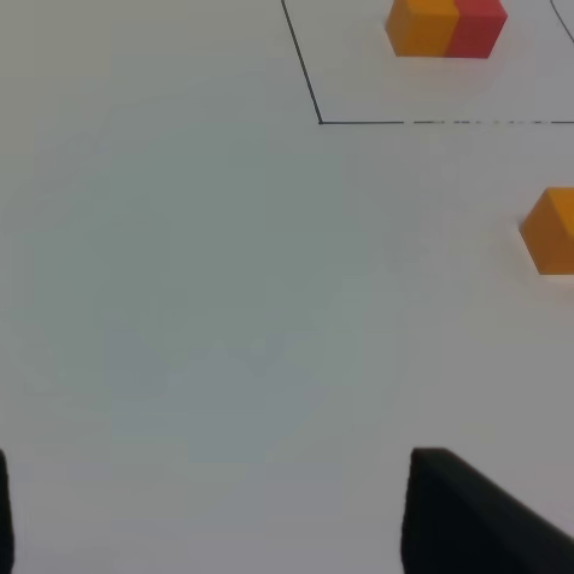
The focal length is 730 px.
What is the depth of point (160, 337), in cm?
34.3
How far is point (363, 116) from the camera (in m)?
0.45
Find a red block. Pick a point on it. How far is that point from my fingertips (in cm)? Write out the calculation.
Where the fingertips would meet: pixel (214, 472), depth ~ 12.4 cm
Red block: pixel (475, 35), depth ~ 49.0 cm
Forward = object depth - fingertip depth = 49.0 - 12.4 = 36.6 cm
Right of the fingertips ~ 18.3 cm
Down from the fingertips ~ -20.2 cm
Straight-line distance = sqrt(forward**2 + right**2 + down**2) = sqrt(36.6**2 + 18.3**2 + (-20.2)**2) = 45.6 cm
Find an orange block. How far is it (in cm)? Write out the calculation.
Pixel: (548, 226)
Edges: (546, 189), (546, 274)
Apparent size = 274 - 189 = 85 px
Actual size ~ 4.4 cm
Depth = focal length * actual size / apparent size = 730 * 4.4 / 85 = 37.8 cm
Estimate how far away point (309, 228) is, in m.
0.39
